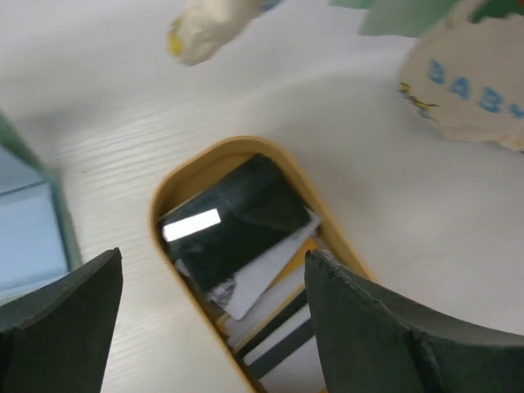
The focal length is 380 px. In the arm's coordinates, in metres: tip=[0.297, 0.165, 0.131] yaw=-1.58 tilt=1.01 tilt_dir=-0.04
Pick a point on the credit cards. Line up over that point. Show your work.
Credit cards: pixel (241, 239)
Spot straight below the gripper: (206, 257)
Offset right in the picture ~ 0.023 m
Offset up in the picture ~ 0.011 m
Picture right, in the arm's axes = (cos(yaw), sin(yaw)) = (cos(-1.58), sin(-1.58)) = (-0.009, -1.000)
Picture up, in the arm's axes = (-sin(yaw), cos(yaw)) = (1.000, -0.009)
Move = offset right * picture right + offset up * picture up = 0.023 * (-0.009, -1.000) + 0.011 * (1.000, -0.009) = (0.011, -0.023) m
Goal = tip + move = (0.297, 0.165) + (0.011, -0.023) = (0.308, 0.142) m
Length of the move = sqrt(0.011**2 + (-0.023)**2) = 0.025 m
Lined up already (within 0.02 m)? 0.025 >= 0.02, so no
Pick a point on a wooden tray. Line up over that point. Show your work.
Wooden tray: pixel (155, 212)
Spot straight below the gripper: (206, 257)
Offset right in the picture ~ -0.031 m
Offset up in the picture ~ 0.028 m
Picture right, in the arm's axes = (cos(yaw), sin(yaw)) = (cos(-1.58), sin(-1.58)) = (-0.009, -1.000)
Picture up, in the arm's axes = (-sin(yaw), cos(yaw)) = (1.000, -0.009)
Move = offset right * picture right + offset up * picture up = -0.031 * (-0.009, -1.000) + 0.028 * (1.000, -0.009) = (0.028, 0.031) m
Goal = tip + move = (0.297, 0.165) + (0.028, 0.031) = (0.325, 0.196) m
Length of the move = sqrt(0.028**2 + 0.031**2) = 0.042 m
Lined up already (within 0.02 m)? 0.042 >= 0.02, so no
